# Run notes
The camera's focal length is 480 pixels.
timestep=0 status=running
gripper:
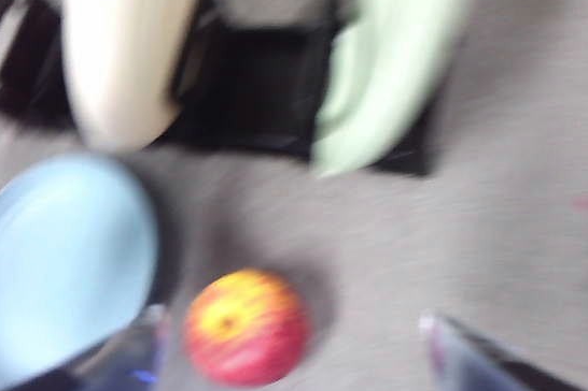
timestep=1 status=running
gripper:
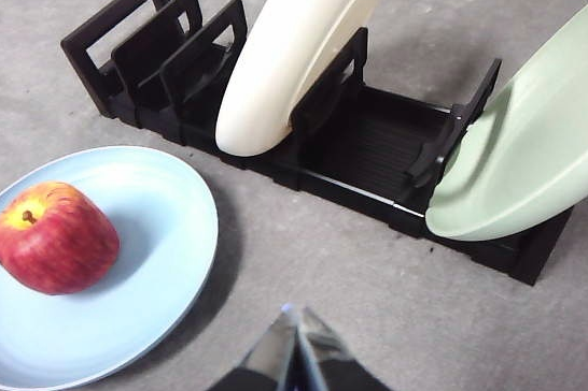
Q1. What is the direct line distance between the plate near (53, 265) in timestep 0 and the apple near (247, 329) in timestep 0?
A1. 22.7cm.

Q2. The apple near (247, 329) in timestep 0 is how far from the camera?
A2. 27.6cm.

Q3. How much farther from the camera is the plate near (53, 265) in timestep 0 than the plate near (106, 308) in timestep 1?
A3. 7.7cm.

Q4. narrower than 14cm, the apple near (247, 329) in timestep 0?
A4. Yep.

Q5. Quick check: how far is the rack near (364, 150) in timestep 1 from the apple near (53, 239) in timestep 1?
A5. 23.4cm.

